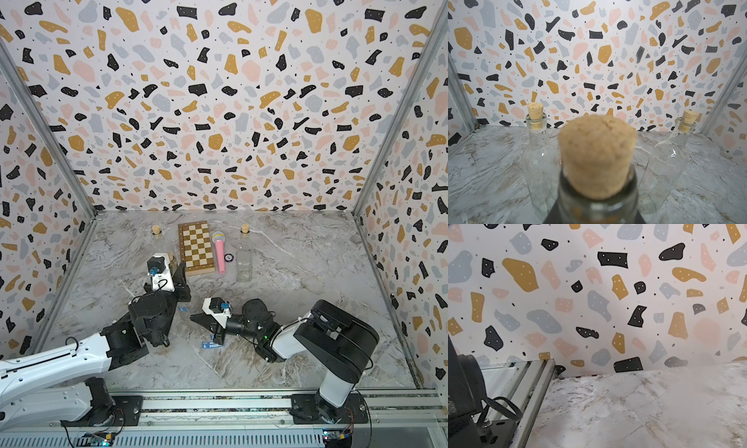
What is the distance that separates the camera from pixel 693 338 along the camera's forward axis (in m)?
0.62

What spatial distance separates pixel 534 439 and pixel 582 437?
6.0 centimetres

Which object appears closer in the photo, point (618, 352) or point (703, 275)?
point (703, 275)

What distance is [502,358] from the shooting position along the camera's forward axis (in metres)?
0.67

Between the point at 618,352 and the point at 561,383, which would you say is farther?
the point at 618,352

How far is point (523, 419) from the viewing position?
0.47m

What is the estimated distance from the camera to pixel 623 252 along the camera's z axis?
0.60 meters

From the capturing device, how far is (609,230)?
59.0cm

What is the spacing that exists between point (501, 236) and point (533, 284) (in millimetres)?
80

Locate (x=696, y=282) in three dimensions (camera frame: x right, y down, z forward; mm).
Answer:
(192, -97, 598)

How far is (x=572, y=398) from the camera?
0.51 meters

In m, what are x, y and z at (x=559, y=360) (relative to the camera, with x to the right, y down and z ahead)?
(-0.068, 0.049, 0.658)

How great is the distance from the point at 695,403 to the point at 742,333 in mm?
263

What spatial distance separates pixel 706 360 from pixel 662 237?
242mm

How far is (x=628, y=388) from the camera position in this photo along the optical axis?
1.653ft

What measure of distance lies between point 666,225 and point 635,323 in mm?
173

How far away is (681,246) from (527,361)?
35.8 cm

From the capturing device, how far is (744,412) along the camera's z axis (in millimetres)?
391

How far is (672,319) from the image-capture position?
61.8cm

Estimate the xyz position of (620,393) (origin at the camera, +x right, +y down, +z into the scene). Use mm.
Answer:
(38, 85, 495)
